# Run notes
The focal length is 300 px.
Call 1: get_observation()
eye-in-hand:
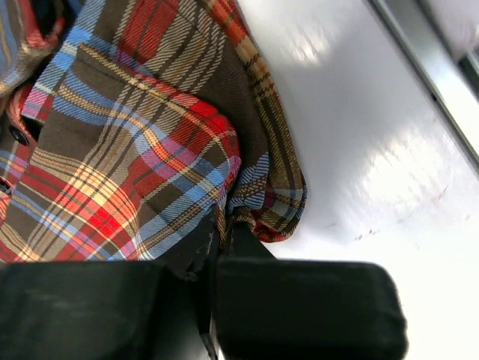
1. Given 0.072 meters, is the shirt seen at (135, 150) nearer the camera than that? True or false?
False
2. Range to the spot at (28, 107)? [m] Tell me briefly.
The depth of the spot at (28, 107) is 0.139 meters.
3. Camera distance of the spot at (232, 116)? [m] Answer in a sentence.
From where the picture was taken, the spot at (232, 116) is about 0.122 meters away.
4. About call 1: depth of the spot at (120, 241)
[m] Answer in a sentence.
The z-distance from the camera to the spot at (120, 241) is 0.183 meters.
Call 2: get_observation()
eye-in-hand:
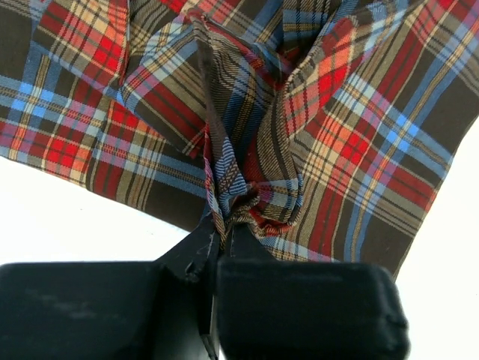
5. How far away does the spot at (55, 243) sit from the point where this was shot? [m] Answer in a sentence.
The spot at (55, 243) lies at roughly 0.225 meters from the camera.
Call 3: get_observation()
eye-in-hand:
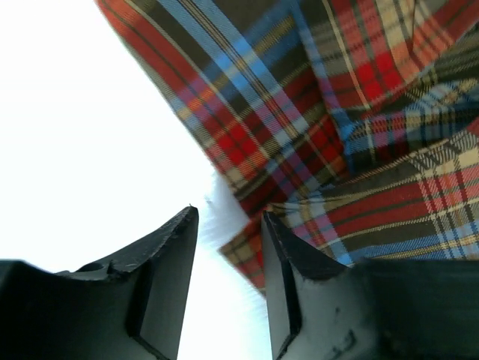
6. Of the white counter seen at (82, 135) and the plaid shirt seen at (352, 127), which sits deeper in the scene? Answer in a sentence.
Between the white counter seen at (82, 135) and the plaid shirt seen at (352, 127), the object deeper in the scene is the white counter.
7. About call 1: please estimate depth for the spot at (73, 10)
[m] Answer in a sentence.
Looking through the camera, the spot at (73, 10) is about 0.120 meters away.
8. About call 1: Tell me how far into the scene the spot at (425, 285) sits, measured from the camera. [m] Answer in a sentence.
The camera is separated from the spot at (425, 285) by 0.135 meters.
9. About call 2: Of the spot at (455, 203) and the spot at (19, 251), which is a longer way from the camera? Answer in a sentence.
Comparing the spot at (19, 251) and the spot at (455, 203), the more distant object is the spot at (455, 203).
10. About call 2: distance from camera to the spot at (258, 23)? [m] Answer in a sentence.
The spot at (258, 23) has a depth from the camera of 0.189 meters.
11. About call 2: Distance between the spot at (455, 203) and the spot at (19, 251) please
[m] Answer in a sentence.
Going straight from the spot at (455, 203) to the spot at (19, 251) covers 0.369 meters.
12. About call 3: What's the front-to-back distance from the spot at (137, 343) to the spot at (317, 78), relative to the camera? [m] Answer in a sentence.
The depth of the spot at (317, 78) exceeds that of the spot at (137, 343) by 0.070 meters.
